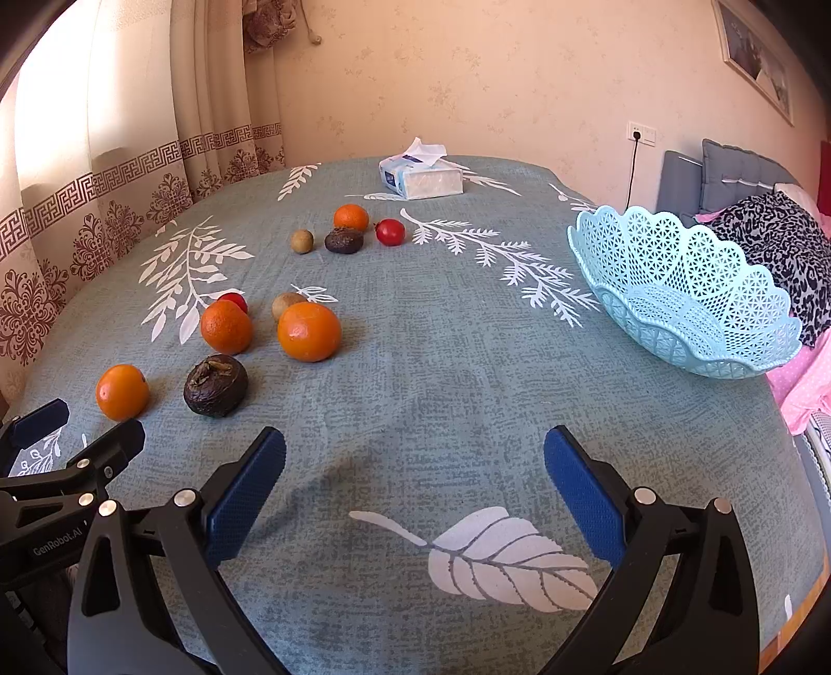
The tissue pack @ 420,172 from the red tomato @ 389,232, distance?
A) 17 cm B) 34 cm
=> A) 17 cm
